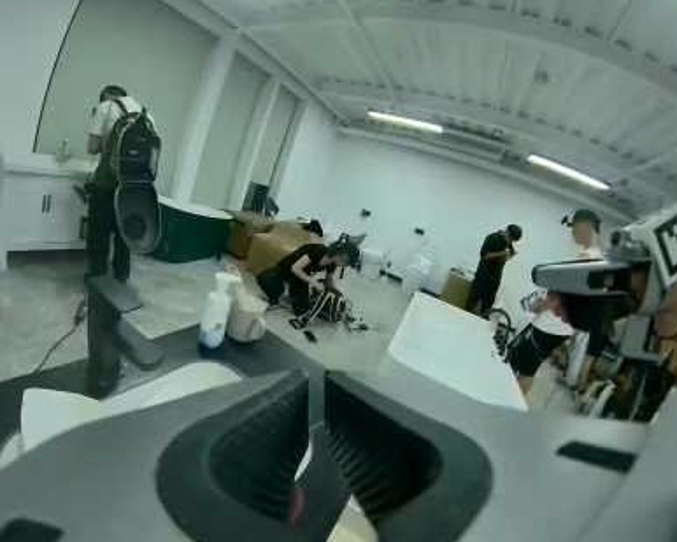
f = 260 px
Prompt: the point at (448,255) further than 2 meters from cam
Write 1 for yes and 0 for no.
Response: 1

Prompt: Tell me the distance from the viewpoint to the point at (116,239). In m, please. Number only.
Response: 1.61

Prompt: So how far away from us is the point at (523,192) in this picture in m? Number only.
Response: 4.00

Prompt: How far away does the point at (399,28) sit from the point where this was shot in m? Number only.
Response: 1.93

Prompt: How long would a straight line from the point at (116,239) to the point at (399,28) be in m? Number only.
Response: 3.16

